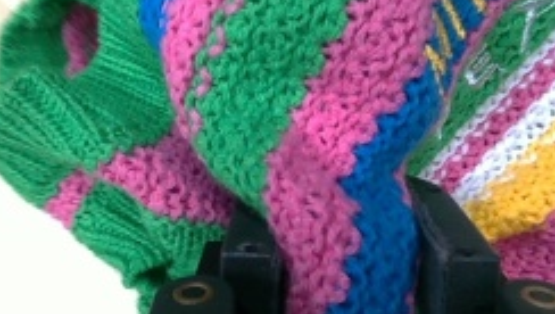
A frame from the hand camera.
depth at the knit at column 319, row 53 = 3.1 inches
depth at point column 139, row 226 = 3.9 inches
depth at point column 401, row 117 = 3.0 inches
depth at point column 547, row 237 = 3.5 inches
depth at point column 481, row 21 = 3.3 inches
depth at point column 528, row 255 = 3.5 inches
